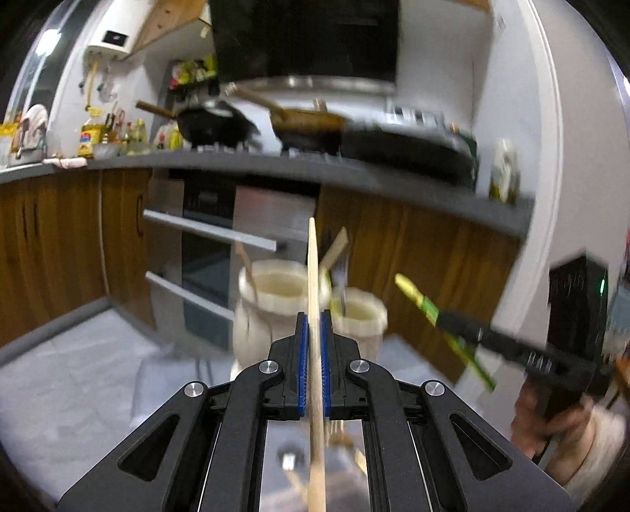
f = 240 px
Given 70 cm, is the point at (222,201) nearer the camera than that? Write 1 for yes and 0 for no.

1

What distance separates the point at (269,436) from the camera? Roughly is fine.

20 cm

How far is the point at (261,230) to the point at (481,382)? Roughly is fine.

59 cm

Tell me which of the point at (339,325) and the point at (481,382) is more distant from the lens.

the point at (481,382)

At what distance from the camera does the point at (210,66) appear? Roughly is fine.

91 cm

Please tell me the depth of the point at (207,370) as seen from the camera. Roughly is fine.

27 cm

